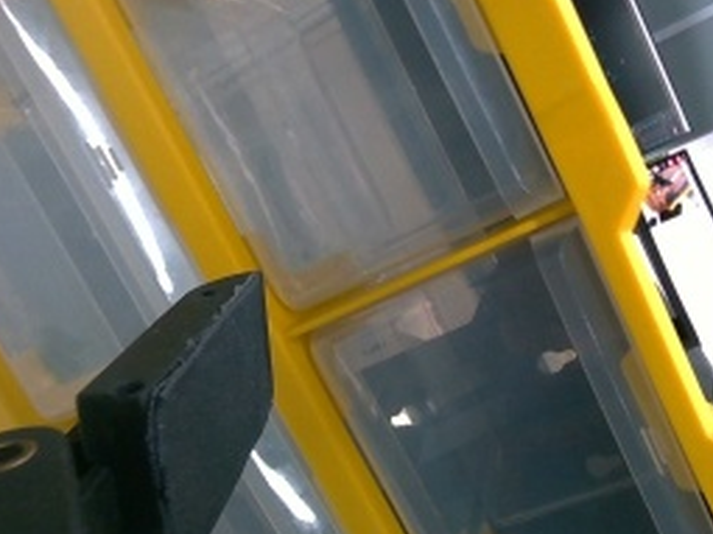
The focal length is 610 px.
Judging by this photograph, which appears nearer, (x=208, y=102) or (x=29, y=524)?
(x=29, y=524)

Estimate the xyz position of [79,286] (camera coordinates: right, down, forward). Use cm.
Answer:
(-8.0, 0.6, 19.0)

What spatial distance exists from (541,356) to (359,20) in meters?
0.093

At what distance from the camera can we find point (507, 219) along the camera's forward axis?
14.3cm

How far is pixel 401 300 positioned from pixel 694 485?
86mm

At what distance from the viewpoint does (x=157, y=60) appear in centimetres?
16.5

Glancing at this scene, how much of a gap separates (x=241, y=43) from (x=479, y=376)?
0.343ft

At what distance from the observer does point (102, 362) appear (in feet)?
0.632

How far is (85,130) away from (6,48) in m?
0.029

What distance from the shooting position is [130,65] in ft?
0.536

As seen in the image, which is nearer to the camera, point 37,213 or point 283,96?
point 283,96

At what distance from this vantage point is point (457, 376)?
6.34 inches

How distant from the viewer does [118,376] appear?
0.237 ft

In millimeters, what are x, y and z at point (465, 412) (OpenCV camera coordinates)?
(30, 40, 163)

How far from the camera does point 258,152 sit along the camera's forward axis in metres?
0.162

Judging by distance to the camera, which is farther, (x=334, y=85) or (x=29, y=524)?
(x=334, y=85)

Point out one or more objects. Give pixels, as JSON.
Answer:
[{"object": "clear drawer", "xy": [546, 423]}]

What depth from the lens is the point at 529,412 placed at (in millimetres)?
156
